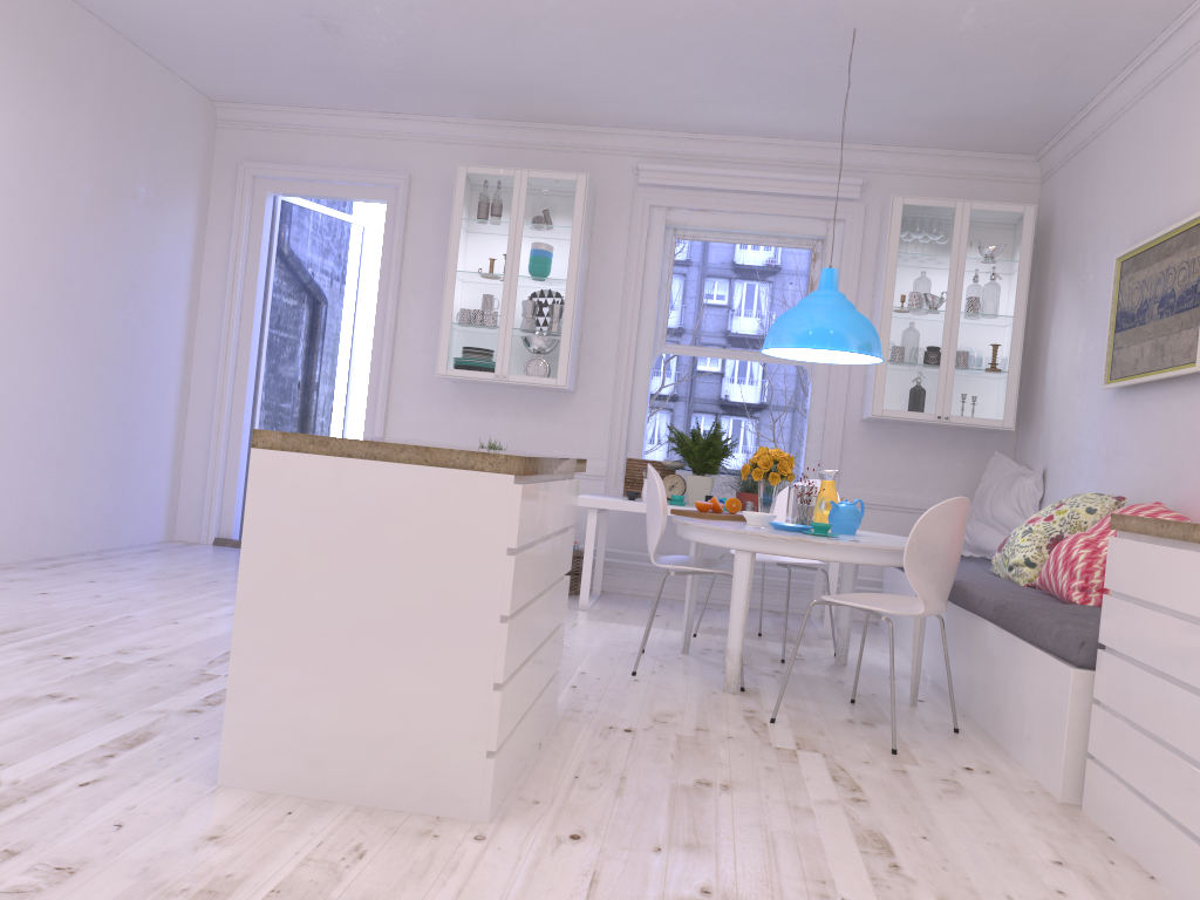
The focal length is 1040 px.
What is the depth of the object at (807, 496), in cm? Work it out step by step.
Edges: (806, 475), (796, 524)
Actual span ≈ 21.2 cm
Span in pixels = √((806 - 796)² + (524 - 475)²) = 50 px
Depth = focal length · actual span / span in pixels = 1040 · 21.2 / 50 = 441.0 cm
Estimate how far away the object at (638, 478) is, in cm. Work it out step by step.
Edges: (625, 470), (674, 470)
Actual span ≈ 30.3 cm
Span in pixels = 674 - 625 = 49 px
Depth = focal length · actual span / span in pixels = 1040 · 30.3 / 49 = 643.1 cm
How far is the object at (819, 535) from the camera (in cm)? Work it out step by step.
Edges: (801, 532), (838, 536)
Actual span ≈ 14.6 cm
Span in pixels = √((838 - 801)² + (536 - 532)²) = 37 px
Depth = focal length · actual span / span in pixels = 1040 · 14.6 / 37 = 410.4 cm
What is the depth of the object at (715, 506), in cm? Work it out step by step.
Edges: (694, 504), (741, 506)
Actual span ≈ 21.1 cm
Span in pixels = √((741 - 694)² + (506 - 504)²) = 47 px
Depth = focal length · actual span / span in pixels = 1040 · 21.1 / 47 = 466.9 cm
